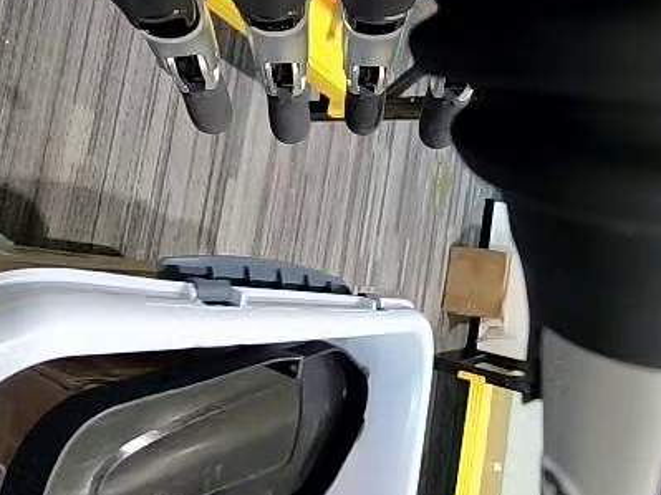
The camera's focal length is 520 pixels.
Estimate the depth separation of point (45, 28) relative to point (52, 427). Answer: Looks like 13.9 inches.
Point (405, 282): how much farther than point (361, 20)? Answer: Point (405, 282) is 48.6 inches farther back.
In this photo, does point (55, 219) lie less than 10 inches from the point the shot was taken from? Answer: no
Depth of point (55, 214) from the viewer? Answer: About 23.4 inches from the camera.
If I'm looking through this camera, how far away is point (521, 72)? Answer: Roughly 2.1 inches.
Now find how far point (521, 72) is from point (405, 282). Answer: roughly 52.5 inches
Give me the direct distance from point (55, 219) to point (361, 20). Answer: Estimated: 22.2 inches.
